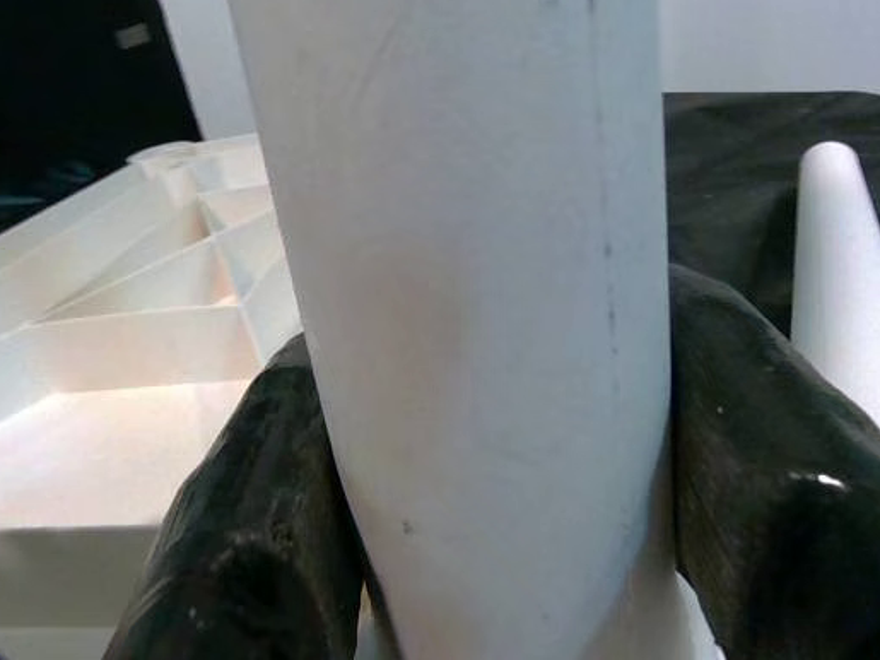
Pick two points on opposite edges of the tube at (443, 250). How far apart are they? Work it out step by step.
Real size ≈ 3.3 cm
Endpoints: (289, 262), (664, 233)
Apparent size = √((664 − 289)² + (262 − 233)²) = 376 px
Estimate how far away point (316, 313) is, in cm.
6.1
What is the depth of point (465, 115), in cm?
5.3
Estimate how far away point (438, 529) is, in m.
0.062
